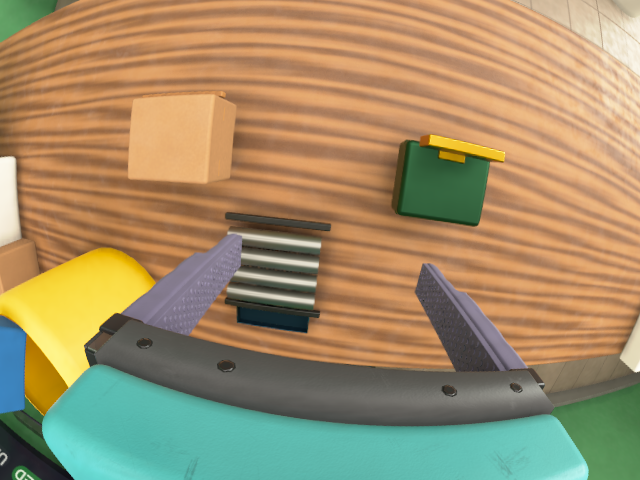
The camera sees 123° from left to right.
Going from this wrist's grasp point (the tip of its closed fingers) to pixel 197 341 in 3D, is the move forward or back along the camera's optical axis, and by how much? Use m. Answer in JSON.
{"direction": "back", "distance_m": 0.134}

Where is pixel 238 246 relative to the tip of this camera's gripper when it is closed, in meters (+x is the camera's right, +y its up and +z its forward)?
(-0.063, 0.013, -0.013)

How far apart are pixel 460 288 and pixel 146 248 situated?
747 millimetres

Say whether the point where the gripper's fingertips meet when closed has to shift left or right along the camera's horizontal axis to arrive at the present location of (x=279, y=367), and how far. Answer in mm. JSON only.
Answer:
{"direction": "left", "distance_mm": 18}

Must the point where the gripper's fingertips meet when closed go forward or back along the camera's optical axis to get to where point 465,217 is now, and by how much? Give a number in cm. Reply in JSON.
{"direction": "forward", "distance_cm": 26.7}

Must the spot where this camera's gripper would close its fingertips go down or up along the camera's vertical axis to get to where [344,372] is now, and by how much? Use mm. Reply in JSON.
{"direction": "down", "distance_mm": 17}

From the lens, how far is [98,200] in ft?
2.00

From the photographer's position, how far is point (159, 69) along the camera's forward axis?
521 mm

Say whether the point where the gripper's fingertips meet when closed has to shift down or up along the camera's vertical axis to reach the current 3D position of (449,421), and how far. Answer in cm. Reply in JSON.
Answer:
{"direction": "down", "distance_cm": 2.6}

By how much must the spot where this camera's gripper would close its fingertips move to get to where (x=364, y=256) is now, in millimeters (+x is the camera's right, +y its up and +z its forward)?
(85, -17, 405)

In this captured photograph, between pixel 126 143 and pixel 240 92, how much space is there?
0.996ft

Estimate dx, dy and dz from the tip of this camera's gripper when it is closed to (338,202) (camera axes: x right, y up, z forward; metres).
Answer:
(0.029, 0.092, 0.378)

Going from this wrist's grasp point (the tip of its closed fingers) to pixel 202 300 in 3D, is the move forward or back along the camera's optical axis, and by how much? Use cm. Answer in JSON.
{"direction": "back", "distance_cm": 6.9}

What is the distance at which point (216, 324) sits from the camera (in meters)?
0.68

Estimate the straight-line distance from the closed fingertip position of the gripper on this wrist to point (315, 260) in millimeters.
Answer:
355

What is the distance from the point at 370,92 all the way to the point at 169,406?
586 millimetres

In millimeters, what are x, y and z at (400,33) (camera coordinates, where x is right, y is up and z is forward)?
(162, 415, 483)

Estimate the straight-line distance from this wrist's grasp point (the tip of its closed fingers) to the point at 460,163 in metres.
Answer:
0.36

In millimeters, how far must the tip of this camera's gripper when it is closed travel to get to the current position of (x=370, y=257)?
417

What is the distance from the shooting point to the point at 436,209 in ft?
1.55
